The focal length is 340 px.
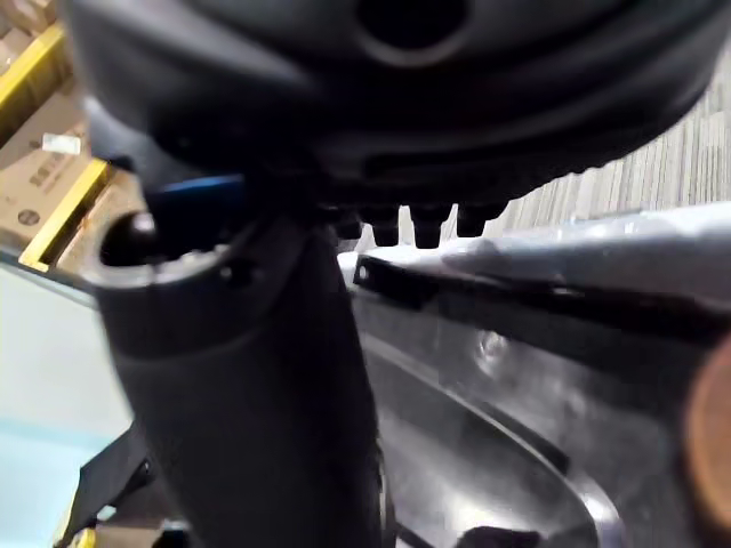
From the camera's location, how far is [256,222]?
4.9 cm

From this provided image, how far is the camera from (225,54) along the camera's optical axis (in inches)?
1.62

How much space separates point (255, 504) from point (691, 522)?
11.1 cm

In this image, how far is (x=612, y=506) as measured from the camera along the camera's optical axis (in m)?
0.101

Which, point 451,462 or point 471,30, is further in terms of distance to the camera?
point 451,462

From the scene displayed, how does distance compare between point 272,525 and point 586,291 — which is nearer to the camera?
point 272,525

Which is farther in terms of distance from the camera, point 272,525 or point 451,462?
point 451,462

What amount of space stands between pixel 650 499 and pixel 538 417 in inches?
1.40

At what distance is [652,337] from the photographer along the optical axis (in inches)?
4.36

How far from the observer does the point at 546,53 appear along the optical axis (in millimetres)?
42

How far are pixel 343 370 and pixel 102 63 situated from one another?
57mm

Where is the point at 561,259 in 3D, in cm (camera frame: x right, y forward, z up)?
(7.5, 13.8, 0.8)

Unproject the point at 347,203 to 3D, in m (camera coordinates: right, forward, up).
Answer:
(-0.005, 0.064, 0.014)

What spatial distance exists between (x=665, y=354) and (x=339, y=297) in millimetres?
108

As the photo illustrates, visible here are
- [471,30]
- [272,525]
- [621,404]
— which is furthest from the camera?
[621,404]

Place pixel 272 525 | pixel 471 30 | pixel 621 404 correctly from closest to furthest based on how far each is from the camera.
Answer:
pixel 471 30, pixel 272 525, pixel 621 404

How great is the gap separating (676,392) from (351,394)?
0.336 feet

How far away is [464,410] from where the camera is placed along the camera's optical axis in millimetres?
142

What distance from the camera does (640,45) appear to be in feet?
0.137

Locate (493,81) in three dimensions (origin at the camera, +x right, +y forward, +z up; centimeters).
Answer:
(1.5, 4.4, 2.5)

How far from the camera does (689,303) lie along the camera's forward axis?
0.109 meters

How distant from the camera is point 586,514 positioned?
102 mm

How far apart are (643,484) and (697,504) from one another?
0.040 ft
